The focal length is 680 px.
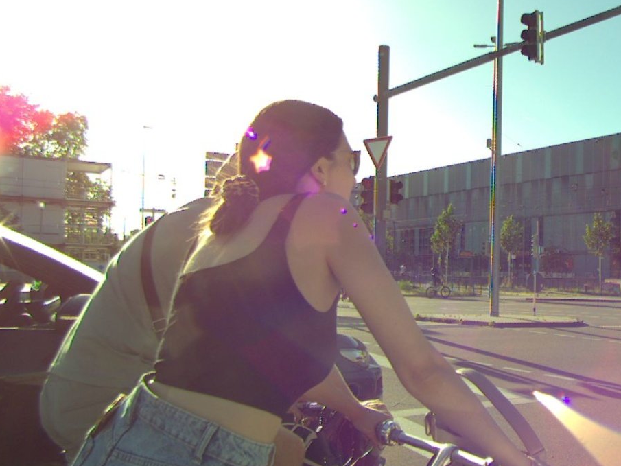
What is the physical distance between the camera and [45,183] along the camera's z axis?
4767 centimetres

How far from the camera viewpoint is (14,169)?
47.0 meters

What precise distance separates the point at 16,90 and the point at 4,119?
3.95 m

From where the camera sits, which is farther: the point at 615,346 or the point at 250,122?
the point at 615,346

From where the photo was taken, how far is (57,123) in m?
73.8

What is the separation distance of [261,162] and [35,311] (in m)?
1.83

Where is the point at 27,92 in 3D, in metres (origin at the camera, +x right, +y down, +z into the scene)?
(-26.66, -12.81, 69.64)

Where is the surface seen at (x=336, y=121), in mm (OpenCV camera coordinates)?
(46, -174, 1107)

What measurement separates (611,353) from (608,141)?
70400 millimetres

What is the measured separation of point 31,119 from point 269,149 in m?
71.0

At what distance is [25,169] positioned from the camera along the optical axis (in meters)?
47.2

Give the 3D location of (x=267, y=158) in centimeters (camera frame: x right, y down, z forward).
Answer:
(-7, -12, 116)

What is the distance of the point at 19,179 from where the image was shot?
4664 cm

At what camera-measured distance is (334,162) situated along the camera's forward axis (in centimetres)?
133

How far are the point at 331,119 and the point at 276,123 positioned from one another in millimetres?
96

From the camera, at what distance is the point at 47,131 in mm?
66191

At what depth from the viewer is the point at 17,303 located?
446 centimetres

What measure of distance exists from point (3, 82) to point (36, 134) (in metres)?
5.94

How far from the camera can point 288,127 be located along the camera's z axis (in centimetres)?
121
